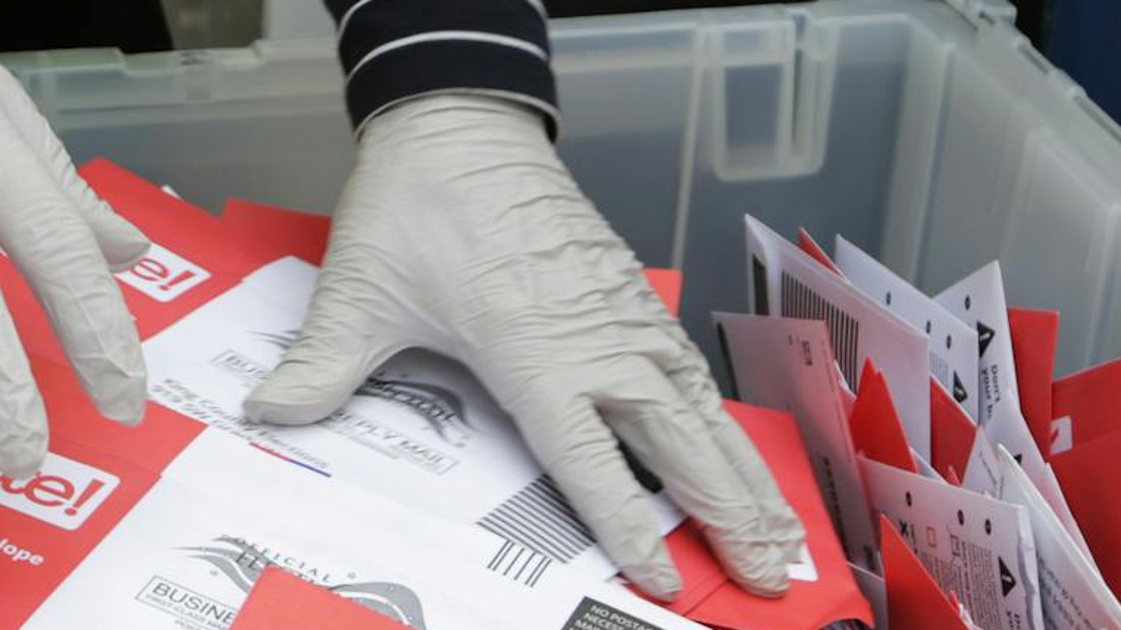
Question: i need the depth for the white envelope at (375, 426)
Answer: From the viewpoint of this photo, the white envelope at (375, 426) is 85.4cm away.

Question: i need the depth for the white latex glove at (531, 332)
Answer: From the viewpoint of this photo, the white latex glove at (531, 332) is 84.4cm away.

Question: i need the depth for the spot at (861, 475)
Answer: From the viewpoint of this photo, the spot at (861, 475) is 86.2cm away.

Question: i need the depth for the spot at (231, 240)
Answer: From the viewpoint of this photo, the spot at (231, 240) is 90.9cm away.

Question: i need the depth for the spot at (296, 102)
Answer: From the viewpoint of this photo, the spot at (296, 102) is 95.7cm away.

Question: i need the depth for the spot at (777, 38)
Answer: From the viewpoint of this photo, the spot at (777, 38) is 96.1cm away.

